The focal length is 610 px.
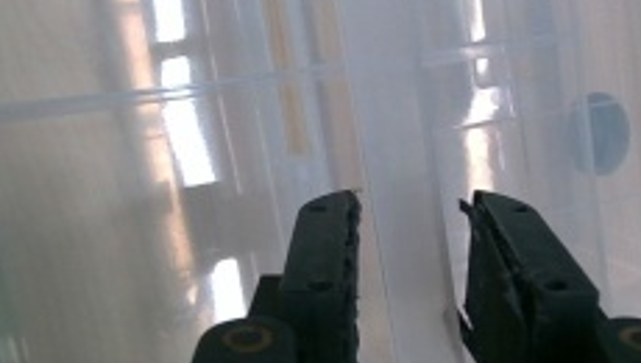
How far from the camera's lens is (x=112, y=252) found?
253 mm

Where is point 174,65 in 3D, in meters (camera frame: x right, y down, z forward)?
(-0.062, -0.049, 0.266)

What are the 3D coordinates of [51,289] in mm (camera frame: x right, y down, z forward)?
(-105, 43, 244)

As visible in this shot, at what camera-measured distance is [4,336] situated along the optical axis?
0.770ft

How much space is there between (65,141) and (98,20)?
51 mm

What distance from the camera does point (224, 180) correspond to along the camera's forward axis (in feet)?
0.875

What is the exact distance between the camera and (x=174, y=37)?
266mm

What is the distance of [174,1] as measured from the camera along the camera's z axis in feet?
0.872

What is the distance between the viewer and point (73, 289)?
24.7cm

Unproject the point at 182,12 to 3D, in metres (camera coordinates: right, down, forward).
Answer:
(-0.058, -0.072, 0.267)

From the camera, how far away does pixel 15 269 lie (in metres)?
0.240

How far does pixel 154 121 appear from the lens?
262mm

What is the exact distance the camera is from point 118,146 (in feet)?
0.844
